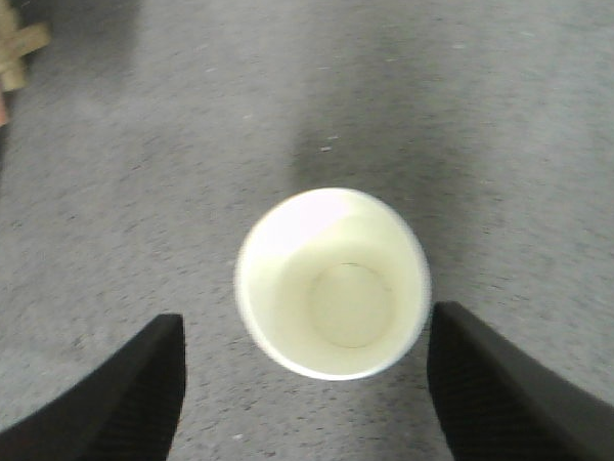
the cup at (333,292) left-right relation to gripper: right
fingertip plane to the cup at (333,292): 0.21 m
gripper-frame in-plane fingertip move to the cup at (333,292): 0.02 m right / 0.11 m down
